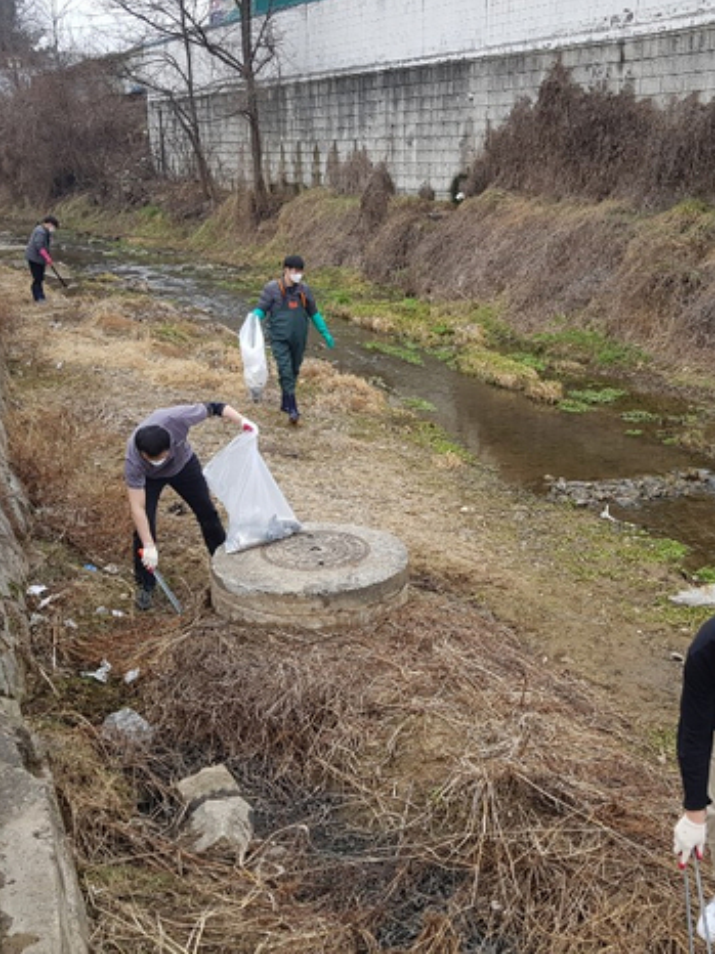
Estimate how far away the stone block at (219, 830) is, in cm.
354.9
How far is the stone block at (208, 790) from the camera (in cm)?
378.5
